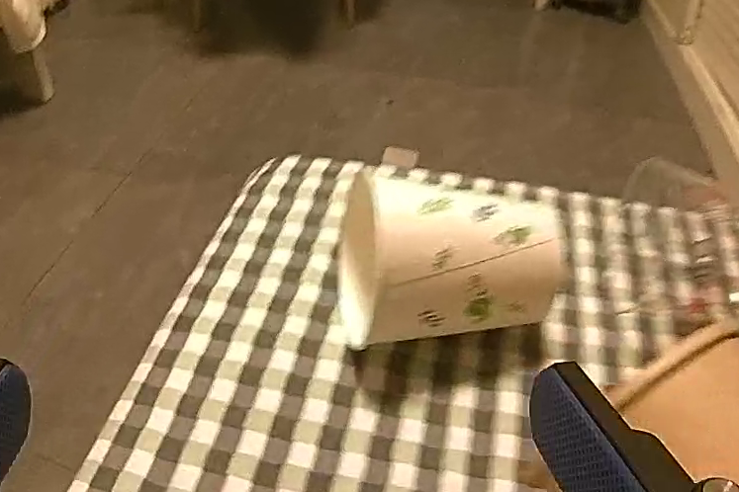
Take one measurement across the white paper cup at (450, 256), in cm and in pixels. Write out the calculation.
Actual span ≈ 5.6 cm
Endpoints: (450, 188), (450, 333)
Apparent span = 333 − 188 = 145 px
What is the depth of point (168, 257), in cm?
104.5
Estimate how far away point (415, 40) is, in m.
1.726
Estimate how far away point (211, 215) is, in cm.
113.4
